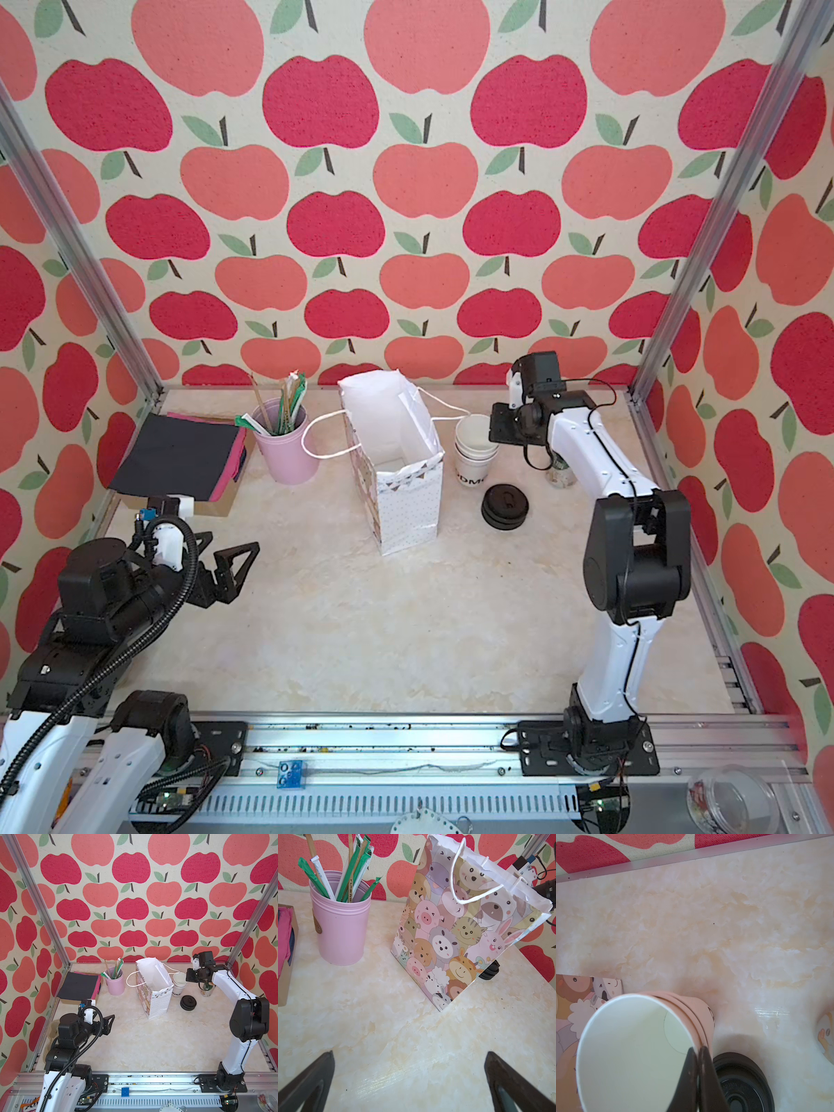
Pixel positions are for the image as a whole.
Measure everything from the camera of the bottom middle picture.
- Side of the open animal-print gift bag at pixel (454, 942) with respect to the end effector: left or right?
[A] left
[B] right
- B
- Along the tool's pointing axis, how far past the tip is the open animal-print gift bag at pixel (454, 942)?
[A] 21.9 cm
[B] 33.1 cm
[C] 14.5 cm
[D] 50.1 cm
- A
